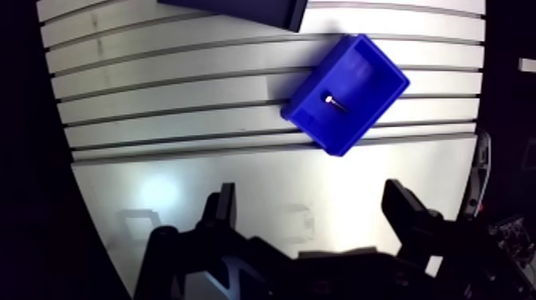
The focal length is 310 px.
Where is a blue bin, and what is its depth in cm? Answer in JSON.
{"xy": [356, 84], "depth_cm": 46.1}
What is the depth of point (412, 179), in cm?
52.6
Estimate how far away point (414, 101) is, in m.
0.470
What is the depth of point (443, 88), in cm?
45.6
